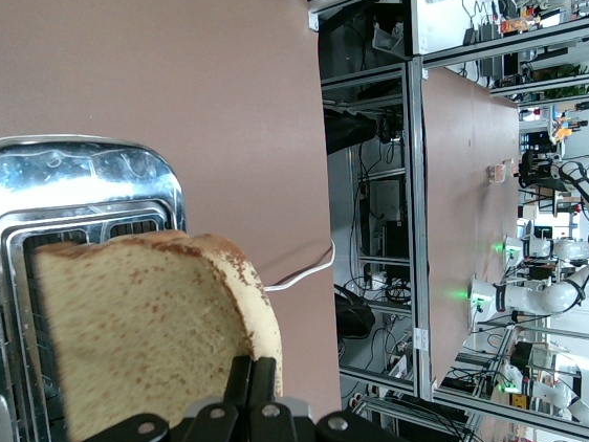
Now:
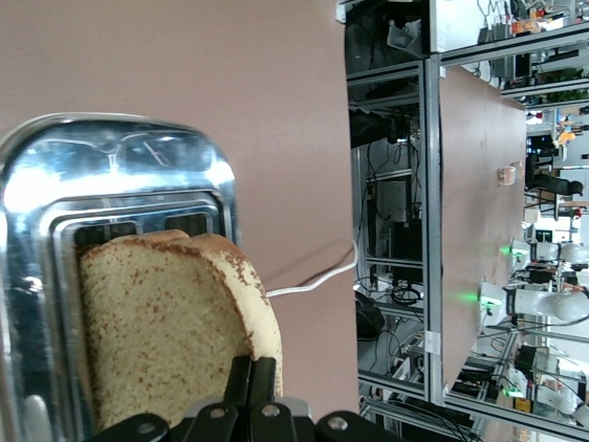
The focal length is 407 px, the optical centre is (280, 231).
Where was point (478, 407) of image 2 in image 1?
[470, 403]
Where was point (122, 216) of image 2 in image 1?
[70, 225]
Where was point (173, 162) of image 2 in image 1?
[119, 176]
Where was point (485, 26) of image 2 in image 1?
[471, 27]
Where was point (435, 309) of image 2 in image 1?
[422, 306]
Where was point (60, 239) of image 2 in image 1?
[9, 246]
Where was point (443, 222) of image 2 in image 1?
[429, 221]
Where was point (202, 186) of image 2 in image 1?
[150, 196]
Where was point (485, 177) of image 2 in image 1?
[474, 175]
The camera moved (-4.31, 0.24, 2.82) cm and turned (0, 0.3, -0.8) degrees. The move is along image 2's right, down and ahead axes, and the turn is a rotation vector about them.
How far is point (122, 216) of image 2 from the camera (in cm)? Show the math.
In image 1: (70, 225)
Lens distortion: small
Corrected for the turn = (70, 225) rotated by (0, -0.3, 0.8) degrees = (67, 222)
Disparity in x = 67 - 122 = -55 px
Pixels from centre = 67 - 280 = -213 px
Depth = (focal length · move right - pixels from centre · move ahead) / disparity = (407 · (-4.31) - (-213) · 2.82) / (-55) = (-1754.17 - (-600.66)) / (-55) = -1153.51 / (-55) = 21.0 cm
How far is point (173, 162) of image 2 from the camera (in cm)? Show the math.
In image 1: (119, 176)
Lens distortion: small
Corrected for the turn = (119, 176) rotated by (0, -0.3, 0.8) degrees = (117, 174)
Disparity in x = 117 - 173 = -56 px
Pixels from centre = 117 - 280 = -163 px
Depth = (focal length · move right - pixels from centre · move ahead) / disparity = (407 · (-4.31) - (-163) · 2.82) / (-56) = (-1754.17 - (-459.66)) / (-56) = -1294.51 / (-56) = 23.1 cm
